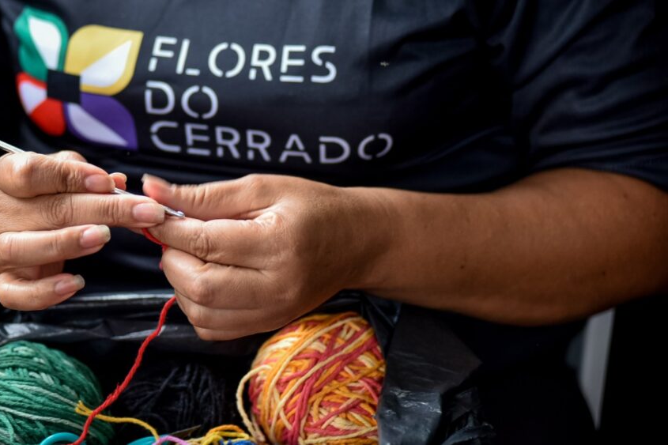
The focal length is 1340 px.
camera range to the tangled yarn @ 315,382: 798 millimetres.
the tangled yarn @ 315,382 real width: 81 millimetres.
